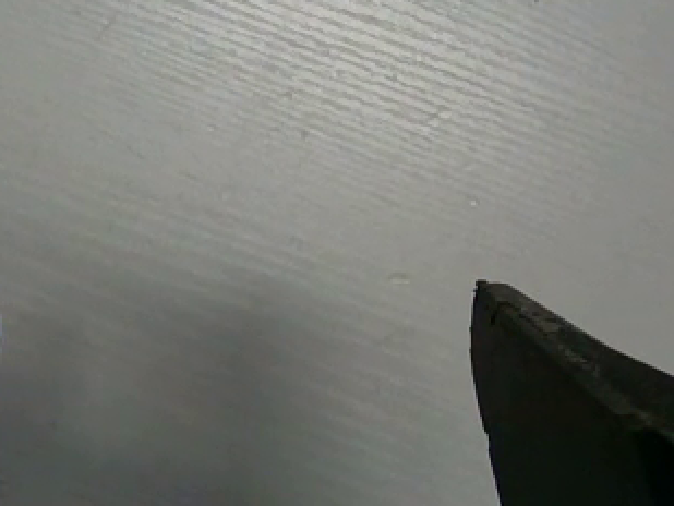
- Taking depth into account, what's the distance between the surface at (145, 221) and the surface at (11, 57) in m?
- approximately 0.056 metres
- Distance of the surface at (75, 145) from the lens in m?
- approximately 0.223 metres
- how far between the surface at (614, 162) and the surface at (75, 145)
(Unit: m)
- approximately 0.150 metres
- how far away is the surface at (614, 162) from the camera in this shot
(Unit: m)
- approximately 0.248 metres
